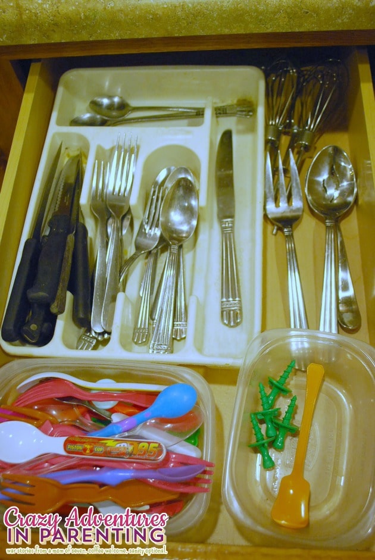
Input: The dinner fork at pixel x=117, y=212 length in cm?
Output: 19.2
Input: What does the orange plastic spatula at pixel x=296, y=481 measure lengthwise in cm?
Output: 13.2
